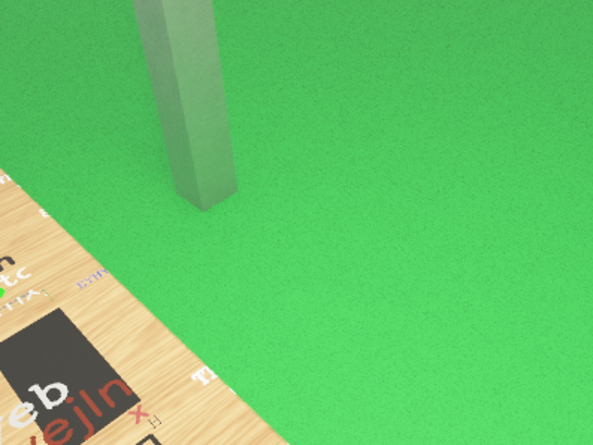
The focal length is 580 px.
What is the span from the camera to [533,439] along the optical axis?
4.125ft

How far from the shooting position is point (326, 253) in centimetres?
173.6

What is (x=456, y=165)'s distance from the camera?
6.730 feet

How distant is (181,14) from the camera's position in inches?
60.09

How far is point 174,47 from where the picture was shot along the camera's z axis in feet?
5.09

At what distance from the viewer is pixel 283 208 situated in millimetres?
1909

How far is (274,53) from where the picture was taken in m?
2.81

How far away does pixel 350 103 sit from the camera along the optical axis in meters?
2.41

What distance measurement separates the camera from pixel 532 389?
4.448 ft
